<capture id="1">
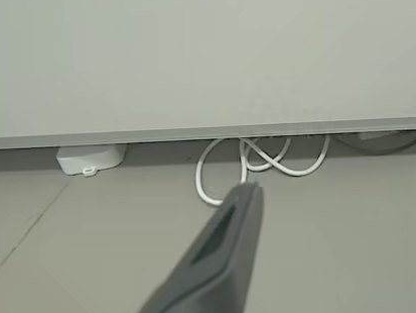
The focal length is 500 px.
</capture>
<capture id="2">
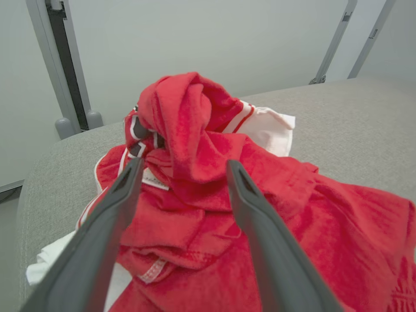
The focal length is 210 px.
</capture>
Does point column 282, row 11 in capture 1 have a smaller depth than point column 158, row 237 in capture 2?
No.

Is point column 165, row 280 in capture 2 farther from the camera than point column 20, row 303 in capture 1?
No.

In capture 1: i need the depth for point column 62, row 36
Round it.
69 cm.

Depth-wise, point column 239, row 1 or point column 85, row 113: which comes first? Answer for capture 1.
Point column 239, row 1.

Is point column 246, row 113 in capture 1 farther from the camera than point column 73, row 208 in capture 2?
Yes.

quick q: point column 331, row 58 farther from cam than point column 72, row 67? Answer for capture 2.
Yes.

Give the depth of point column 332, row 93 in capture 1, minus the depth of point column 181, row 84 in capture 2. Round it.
51 cm.

